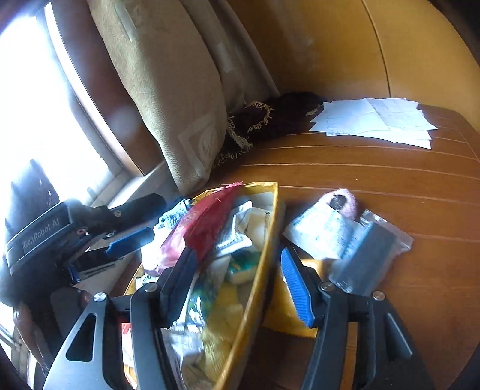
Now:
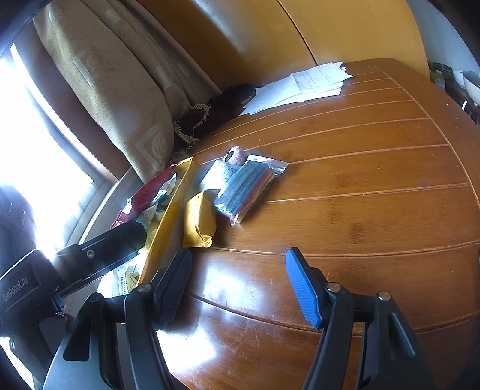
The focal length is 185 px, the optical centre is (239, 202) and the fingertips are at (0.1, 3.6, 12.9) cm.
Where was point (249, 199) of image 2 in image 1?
[378, 283]
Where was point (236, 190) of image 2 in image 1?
[369, 269]
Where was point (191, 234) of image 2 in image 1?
[291, 318]
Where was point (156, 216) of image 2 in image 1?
[229, 277]
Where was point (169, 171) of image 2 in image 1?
[235, 192]
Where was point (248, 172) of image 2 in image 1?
[380, 245]
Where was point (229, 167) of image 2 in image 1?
[346, 223]
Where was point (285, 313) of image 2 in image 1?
out of view
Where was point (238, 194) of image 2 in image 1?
[371, 276]
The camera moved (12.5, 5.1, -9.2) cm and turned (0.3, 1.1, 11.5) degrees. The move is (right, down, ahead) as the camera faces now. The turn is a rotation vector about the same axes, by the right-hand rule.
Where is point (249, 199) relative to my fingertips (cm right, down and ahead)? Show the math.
Match in image 1: (378, 283)
Lens distortion: too large to triangulate
Estimated depth ≈ 21.6 cm
Right of the camera = (x - centre x) · depth / focal length = (249 - 239) · 21.6 / 185 = 1.2 cm
Down from the camera = (y - centre y) · depth / focal length = (199 - 202) · 21.6 / 185 = -0.4 cm
From the fingertips = (right, down, depth) - fingertips = (1.2, -0.4, 21.6) - (0.1, 3.6, 12.9) = (1.1, -4.0, 8.7) cm
Between the fingers? no
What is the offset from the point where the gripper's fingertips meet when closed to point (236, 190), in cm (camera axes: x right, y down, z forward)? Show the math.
Match in image 1: (369, 269)
Lens distortion: too large to triangulate
Estimated depth ≈ 22.1 cm
Right of the camera = (x - centre x) · depth / focal length = (236 - 239) · 22.1 / 185 = -0.4 cm
Down from the camera = (y - centre y) · depth / focal length = (190 - 202) · 22.1 / 185 = -1.4 cm
From the fingertips = (right, down, depth) - fingertips = (-0.4, -1.4, 22.1) - (0.1, 3.6, 12.9) = (-0.5, -5.0, 9.2) cm
Between the fingers? no
